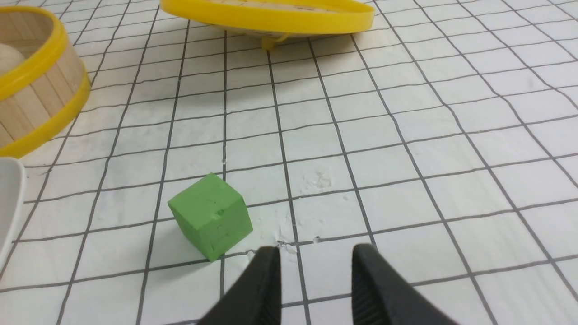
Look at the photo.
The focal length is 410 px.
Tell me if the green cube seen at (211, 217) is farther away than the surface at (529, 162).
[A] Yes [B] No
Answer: [B]
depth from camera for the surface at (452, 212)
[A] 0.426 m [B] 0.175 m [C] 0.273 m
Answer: [C]
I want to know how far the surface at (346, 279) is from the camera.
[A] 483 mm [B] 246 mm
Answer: [B]
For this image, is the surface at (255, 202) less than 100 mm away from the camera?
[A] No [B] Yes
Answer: [A]
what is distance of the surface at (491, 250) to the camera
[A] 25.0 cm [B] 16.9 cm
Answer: [A]
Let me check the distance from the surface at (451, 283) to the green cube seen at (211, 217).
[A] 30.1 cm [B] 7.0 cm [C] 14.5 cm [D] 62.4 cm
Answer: [C]
